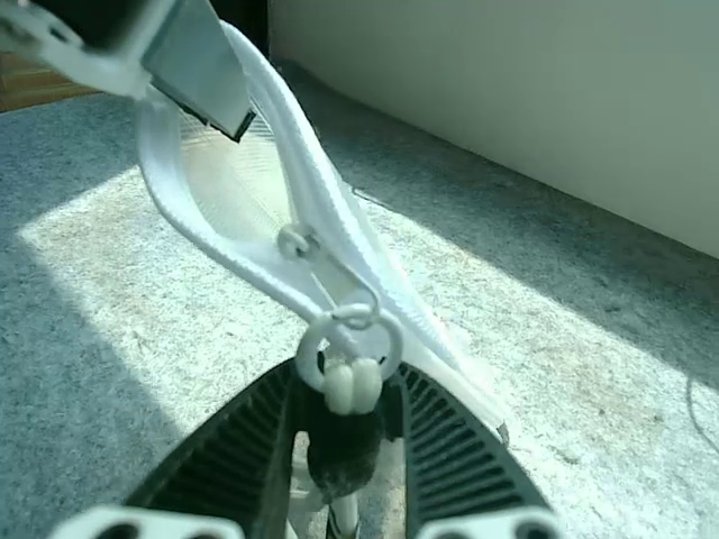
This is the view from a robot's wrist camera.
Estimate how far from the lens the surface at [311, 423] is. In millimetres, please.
roughly 121 millimetres
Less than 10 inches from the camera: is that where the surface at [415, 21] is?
no
